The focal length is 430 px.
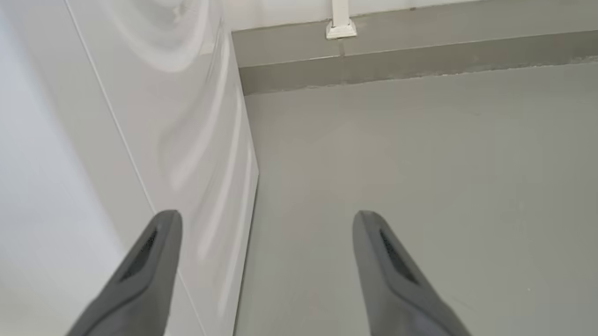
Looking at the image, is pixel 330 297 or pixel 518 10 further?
pixel 518 10

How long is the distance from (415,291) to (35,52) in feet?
0.682

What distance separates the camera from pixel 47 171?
235mm

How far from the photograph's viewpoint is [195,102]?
0.451 meters

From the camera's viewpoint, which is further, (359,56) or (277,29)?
(277,29)

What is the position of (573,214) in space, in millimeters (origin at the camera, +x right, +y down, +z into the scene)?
(401, 69, 671)

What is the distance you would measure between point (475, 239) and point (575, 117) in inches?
15.77

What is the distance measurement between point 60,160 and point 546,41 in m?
1.074

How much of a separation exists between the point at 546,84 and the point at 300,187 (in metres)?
0.597

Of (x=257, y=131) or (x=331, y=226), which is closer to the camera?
(x=331, y=226)

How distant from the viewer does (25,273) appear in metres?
0.291

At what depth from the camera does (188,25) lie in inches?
17.57

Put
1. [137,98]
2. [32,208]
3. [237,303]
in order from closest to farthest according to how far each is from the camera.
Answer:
[32,208] < [137,98] < [237,303]

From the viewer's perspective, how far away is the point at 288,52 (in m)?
1.116

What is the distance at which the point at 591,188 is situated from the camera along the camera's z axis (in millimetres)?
710

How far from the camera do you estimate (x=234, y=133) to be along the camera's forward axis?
2.101 ft

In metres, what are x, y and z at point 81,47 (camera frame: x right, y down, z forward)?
(-0.126, -0.070, 0.241)

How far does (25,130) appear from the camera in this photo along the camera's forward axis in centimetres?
21.8

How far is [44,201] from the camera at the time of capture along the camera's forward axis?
0.249 meters

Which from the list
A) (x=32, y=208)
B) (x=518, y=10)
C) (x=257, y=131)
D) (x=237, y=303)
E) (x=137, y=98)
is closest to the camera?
(x=32, y=208)

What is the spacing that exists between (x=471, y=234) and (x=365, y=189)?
18.6 cm

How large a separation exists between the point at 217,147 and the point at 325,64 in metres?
0.606

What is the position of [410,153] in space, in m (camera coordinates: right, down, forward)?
(0.204, -0.026, 0.834)
